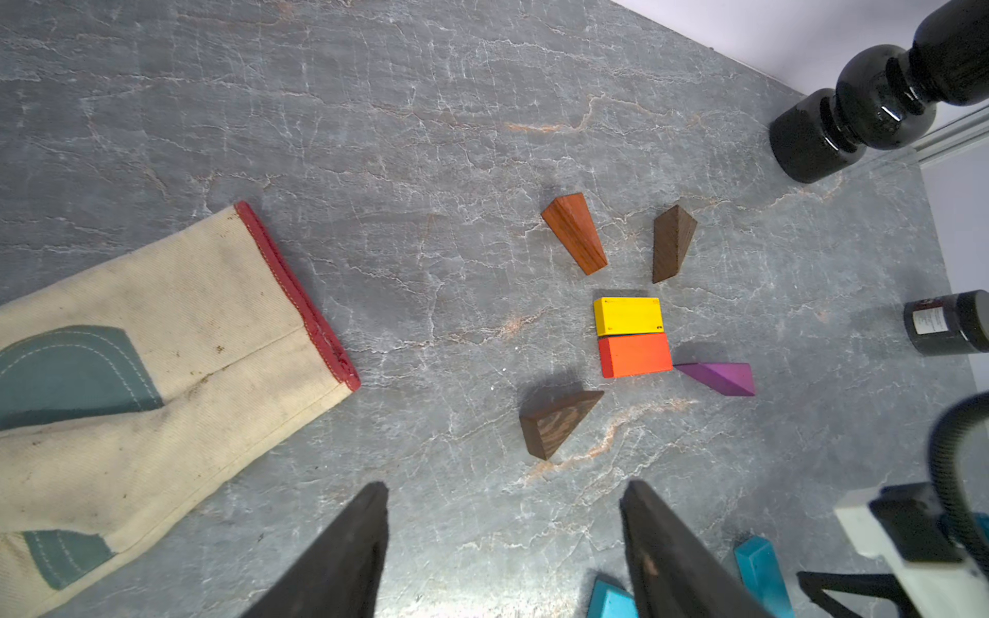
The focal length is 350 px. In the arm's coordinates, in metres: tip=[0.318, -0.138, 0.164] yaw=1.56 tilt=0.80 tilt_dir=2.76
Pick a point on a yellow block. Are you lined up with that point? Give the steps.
Yellow block: pixel (623, 316)
Spot straight below the gripper: (421, 445)
Error right in the image ≈ 0.158 m
Error up in the image ≈ 0.091 m
Image right, in the arm's axes = (cos(yaw), sin(yaw)) = (cos(1.56), sin(1.56)) = (0.011, 1.000)
Image up, in the arm's axes = (-sin(yaw), cos(yaw)) = (-1.000, 0.011)
Move = error right × image right + error up × image up = 0.158 × (0.011, 1.000) + 0.091 × (-1.000, 0.011) = (-0.089, 0.159) m
New position = tip + move = (0.318, -0.138) + (-0.089, 0.159) = (0.229, 0.021) m
Length of the move = √((-0.089)² + 0.159²) = 0.182 m
Lined up (within 0.02 m)? 0.182 ≥ 0.02, so no
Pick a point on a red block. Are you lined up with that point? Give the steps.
Red block: pixel (633, 355)
Spot straight below the gripper: (421, 445)
Error right in the image ≈ 0.165 m
Error up in the image ≈ 0.061 m
Image right, in the arm's axes = (cos(yaw), sin(yaw)) = (cos(1.56), sin(1.56)) = (0.011, 1.000)
Image up, in the arm's axes = (-sin(yaw), cos(yaw)) = (-1.000, 0.011)
Move = error right × image right + error up × image up = 0.165 × (0.011, 1.000) + 0.061 × (-1.000, 0.011) = (-0.059, 0.166) m
New position = tip + move = (0.318, -0.138) + (-0.059, 0.166) = (0.259, 0.028) m
Length of the move = √((-0.059)² + 0.166²) = 0.176 m
Lined up (within 0.02 m)? 0.176 ≥ 0.02, so no
